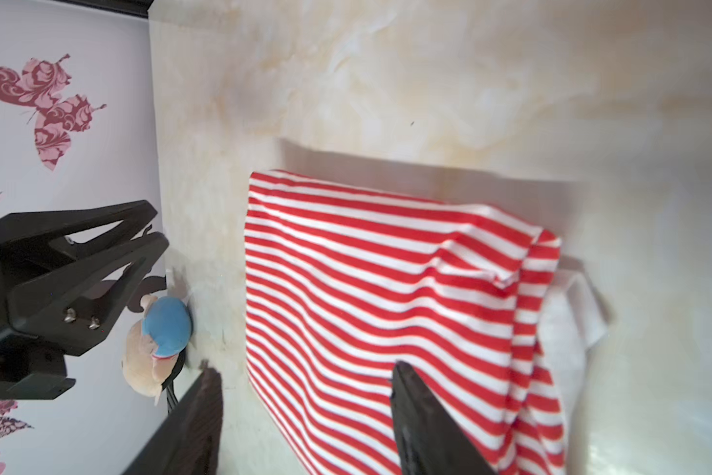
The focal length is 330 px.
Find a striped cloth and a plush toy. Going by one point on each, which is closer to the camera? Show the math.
Striped cloth: at (382, 277), depth ≈ 17.1 cm
Plush toy: at (157, 336), depth ≈ 49.3 cm
Compare the depths: 17.1 < 49.3
Closer: striped cloth
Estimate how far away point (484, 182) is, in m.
0.143
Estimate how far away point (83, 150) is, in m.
0.620
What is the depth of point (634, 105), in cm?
10.4
